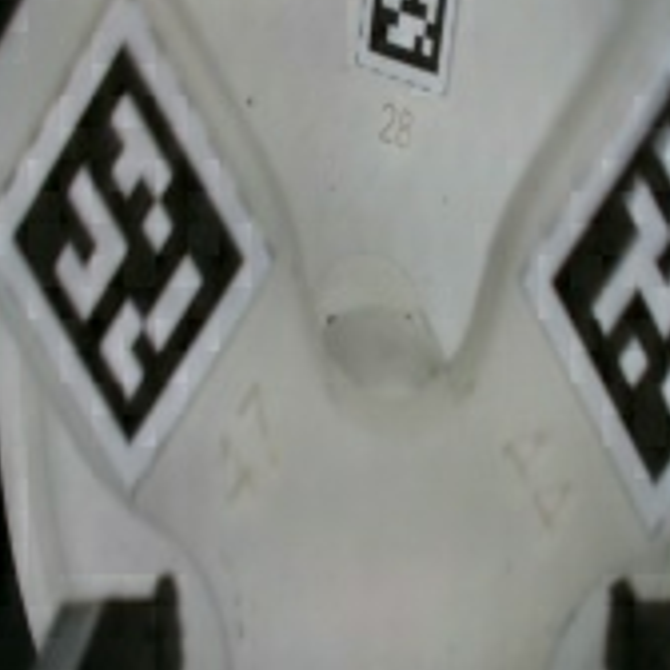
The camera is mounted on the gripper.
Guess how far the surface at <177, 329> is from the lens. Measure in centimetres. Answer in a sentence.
The surface at <177, 329> is at a depth of 8 cm.
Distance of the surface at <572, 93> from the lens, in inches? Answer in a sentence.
Along the camera's viewing axis, the surface at <572, 93> is 7 in out.
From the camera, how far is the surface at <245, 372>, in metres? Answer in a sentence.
Relative to the camera, the surface at <245, 372> sits at a depth of 0.08 m.
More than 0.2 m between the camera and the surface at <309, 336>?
no
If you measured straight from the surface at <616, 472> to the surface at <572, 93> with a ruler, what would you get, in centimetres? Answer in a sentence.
The 3D distance between the surface at <616, 472> and the surface at <572, 93> comes to 12 cm.
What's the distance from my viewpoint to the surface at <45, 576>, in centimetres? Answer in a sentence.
The z-distance from the camera to the surface at <45, 576> is 18 cm.
